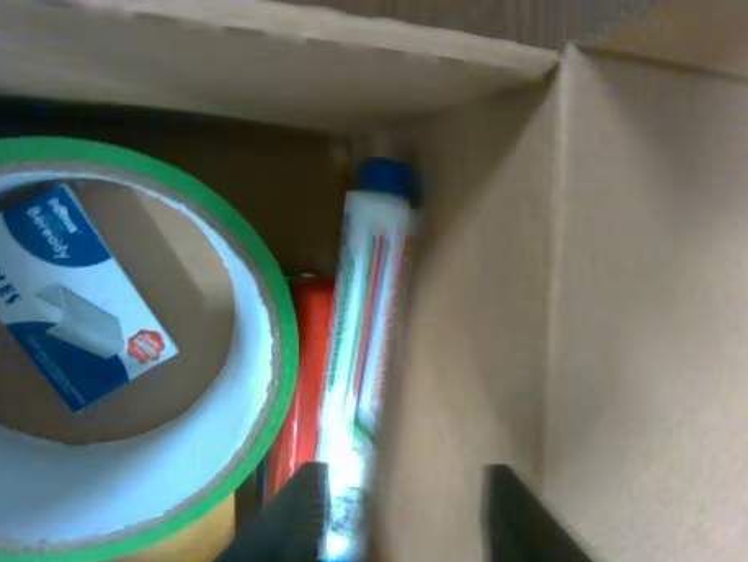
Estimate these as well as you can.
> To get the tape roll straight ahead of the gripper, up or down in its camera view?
down
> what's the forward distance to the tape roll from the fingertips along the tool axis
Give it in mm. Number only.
13
